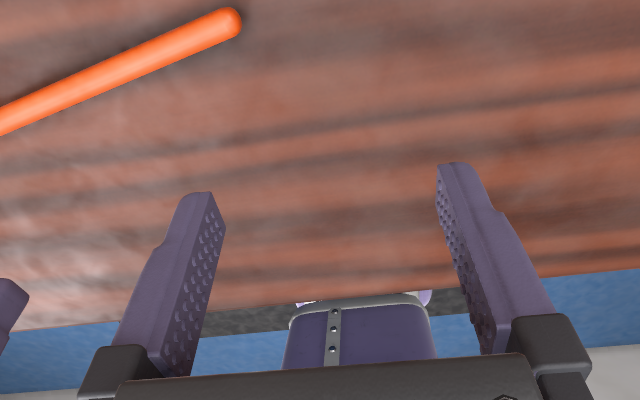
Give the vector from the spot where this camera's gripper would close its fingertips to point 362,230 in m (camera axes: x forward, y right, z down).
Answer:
(0.153, 0.028, 0.022)

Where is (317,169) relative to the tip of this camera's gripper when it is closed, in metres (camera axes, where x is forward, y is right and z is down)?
(0.119, -0.003, -0.018)

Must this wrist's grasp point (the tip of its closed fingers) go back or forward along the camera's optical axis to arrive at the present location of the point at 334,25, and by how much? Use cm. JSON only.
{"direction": "forward", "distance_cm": 6.3}

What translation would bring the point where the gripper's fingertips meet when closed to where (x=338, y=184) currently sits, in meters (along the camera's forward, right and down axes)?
(0.126, 0.010, -0.009)

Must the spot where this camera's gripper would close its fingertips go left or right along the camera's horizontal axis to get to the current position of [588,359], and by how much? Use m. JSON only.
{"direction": "right", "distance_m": 0.045}

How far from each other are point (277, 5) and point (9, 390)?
2.85m

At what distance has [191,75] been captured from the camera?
21.1cm

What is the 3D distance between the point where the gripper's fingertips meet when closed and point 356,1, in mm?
106

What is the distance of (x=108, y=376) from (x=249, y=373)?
3.2cm

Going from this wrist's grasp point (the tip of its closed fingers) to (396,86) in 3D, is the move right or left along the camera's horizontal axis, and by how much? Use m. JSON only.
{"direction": "right", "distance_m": 0.038}

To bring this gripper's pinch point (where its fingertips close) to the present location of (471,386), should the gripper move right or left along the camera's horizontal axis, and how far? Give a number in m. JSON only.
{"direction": "right", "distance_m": 0.021}

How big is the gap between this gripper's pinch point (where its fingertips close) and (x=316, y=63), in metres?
0.10

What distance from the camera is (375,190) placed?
26.0 cm

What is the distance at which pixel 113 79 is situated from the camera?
0.20 meters

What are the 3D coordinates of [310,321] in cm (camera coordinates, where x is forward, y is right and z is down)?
(55.7, -1.3, 16.5)

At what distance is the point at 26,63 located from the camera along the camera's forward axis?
0.21 metres

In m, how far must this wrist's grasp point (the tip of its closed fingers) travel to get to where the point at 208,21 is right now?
0.11

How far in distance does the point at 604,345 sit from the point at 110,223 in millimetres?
2198

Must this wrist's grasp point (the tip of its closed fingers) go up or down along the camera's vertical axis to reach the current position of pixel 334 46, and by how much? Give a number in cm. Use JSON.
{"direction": "up", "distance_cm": 7.4}

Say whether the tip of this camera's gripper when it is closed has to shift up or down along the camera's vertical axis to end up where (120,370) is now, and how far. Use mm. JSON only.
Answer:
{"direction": "down", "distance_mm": 35}
